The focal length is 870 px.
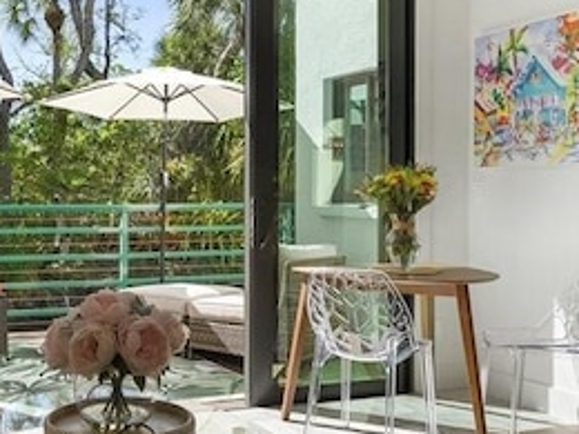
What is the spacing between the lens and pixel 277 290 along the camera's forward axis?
178 inches

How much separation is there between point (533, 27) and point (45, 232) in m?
4.07

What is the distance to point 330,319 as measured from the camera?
3.99 metres

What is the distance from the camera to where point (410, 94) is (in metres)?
4.82

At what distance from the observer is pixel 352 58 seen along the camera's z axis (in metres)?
4.71

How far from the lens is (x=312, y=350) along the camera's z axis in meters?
4.54

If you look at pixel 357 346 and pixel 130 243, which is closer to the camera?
pixel 357 346

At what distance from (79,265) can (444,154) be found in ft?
11.5

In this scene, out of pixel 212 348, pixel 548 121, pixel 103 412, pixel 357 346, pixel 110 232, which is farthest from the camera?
pixel 110 232

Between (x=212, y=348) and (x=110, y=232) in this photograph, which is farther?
(x=110, y=232)

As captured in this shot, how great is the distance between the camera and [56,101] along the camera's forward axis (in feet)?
20.4

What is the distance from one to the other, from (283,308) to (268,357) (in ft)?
0.86

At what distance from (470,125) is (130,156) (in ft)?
11.7

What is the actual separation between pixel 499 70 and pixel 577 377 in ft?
5.16

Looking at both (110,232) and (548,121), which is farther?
(110,232)

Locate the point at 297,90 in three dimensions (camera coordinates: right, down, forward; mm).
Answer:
(29, -650, 4534)

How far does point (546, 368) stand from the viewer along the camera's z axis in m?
4.53

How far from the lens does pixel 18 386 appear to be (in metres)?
4.94

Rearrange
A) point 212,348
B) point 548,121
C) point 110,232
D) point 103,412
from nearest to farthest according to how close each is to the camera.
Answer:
point 103,412, point 548,121, point 212,348, point 110,232

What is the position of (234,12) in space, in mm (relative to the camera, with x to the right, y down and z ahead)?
(-501, -1835, 7842)

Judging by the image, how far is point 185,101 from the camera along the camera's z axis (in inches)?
250

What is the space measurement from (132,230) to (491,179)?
3.43 metres

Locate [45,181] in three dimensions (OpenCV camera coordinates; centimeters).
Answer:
(-210, -31, 731)
